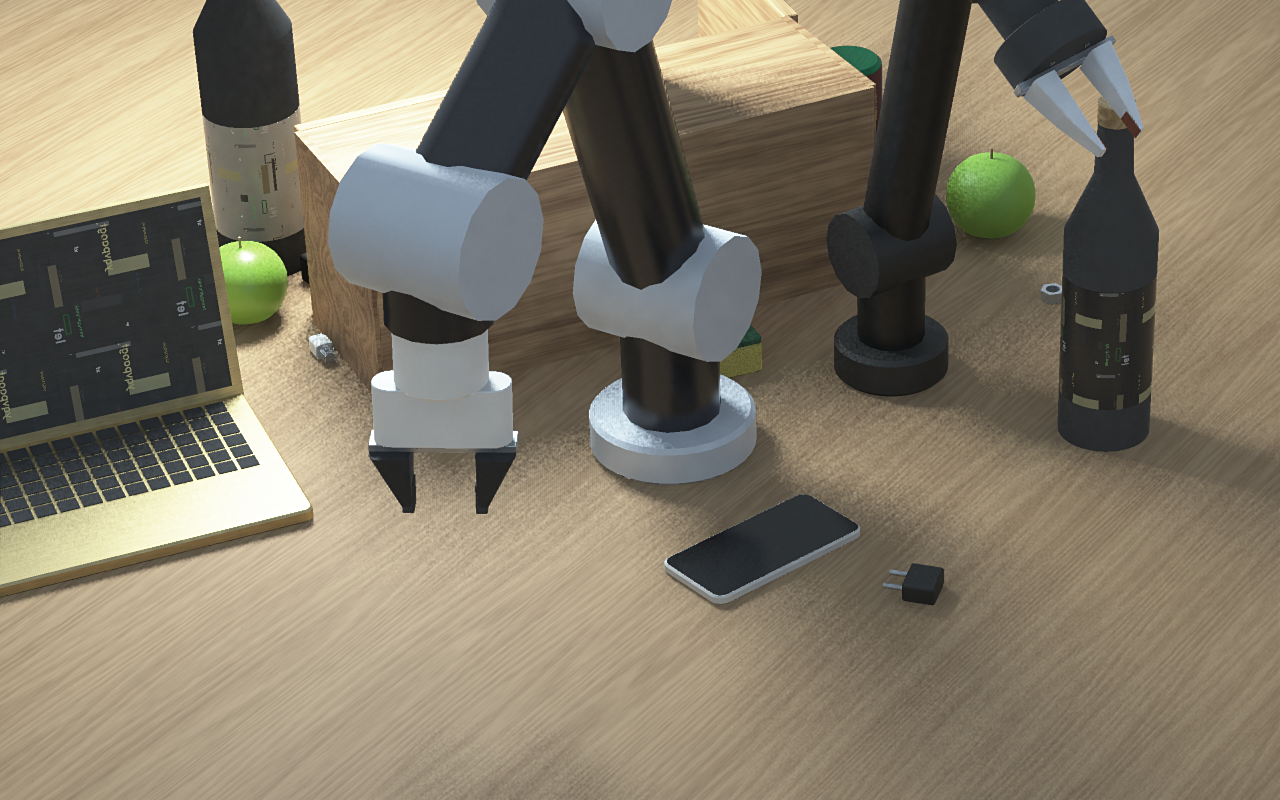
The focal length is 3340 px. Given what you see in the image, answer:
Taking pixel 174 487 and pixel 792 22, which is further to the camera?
pixel 792 22

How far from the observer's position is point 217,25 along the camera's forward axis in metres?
2.933

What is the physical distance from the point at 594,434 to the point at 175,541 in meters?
0.355

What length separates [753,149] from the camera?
2.893 metres

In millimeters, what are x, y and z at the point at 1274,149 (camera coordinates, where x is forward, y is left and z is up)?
(3200, -608, 240)

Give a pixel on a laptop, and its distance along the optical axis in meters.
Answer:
(125,395), 2.816 meters

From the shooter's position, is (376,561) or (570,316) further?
(570,316)

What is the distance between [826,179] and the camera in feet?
9.653

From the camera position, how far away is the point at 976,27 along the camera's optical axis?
346.1 centimetres

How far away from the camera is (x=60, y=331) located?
2.781 meters

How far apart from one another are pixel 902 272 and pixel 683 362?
21.5 cm

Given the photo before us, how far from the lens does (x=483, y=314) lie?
2.367 m

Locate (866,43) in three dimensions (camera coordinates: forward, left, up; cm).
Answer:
(343.8, -23.3, 36.7)

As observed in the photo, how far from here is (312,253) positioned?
2.927 meters

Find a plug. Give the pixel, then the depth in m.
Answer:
(919, 583), 2.561 m

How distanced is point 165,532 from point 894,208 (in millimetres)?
650

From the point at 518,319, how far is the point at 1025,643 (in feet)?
1.918

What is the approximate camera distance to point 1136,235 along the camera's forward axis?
265.2cm

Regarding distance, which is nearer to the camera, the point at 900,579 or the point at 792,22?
the point at 900,579
